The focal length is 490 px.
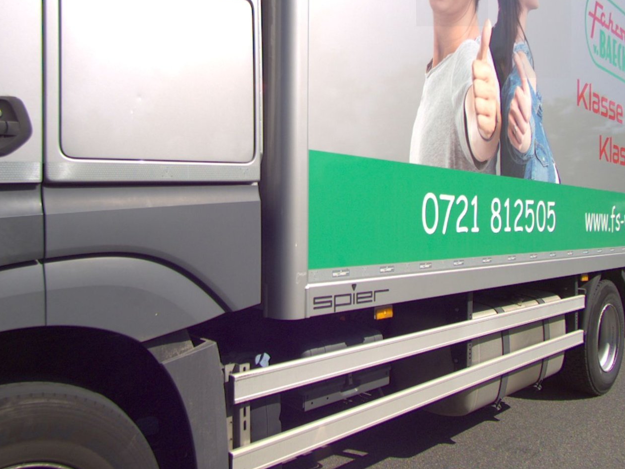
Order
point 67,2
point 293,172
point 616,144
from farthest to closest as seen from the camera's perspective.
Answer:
point 616,144 → point 293,172 → point 67,2

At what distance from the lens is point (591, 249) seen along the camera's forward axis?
4277mm

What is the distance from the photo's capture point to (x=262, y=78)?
1654 mm

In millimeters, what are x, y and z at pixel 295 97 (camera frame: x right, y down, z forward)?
(-64, -488, 1814)

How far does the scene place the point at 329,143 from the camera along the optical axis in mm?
1975

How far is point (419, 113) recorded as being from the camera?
2.54 metres

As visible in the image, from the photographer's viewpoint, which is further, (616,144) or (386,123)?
(616,144)

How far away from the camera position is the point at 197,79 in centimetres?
147

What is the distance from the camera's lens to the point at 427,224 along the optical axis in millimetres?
2625

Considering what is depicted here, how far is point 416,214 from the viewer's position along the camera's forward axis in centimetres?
258

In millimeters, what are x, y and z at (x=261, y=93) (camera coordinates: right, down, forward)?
(-175, -460, 1659)

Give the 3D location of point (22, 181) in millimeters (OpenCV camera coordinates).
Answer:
(-824, -143, 1334)

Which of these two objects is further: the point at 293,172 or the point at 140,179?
the point at 293,172

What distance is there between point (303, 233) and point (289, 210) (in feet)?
0.85

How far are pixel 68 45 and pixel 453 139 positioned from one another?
82.5 inches

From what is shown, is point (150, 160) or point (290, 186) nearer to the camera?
point (150, 160)

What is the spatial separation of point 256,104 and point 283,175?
417mm

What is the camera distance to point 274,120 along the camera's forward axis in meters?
1.70

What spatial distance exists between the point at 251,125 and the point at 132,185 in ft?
1.49

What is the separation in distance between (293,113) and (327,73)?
21 cm

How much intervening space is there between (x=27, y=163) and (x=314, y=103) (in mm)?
1044

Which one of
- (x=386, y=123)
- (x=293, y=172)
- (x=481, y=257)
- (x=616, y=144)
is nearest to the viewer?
(x=293, y=172)

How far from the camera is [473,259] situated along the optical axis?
286 cm
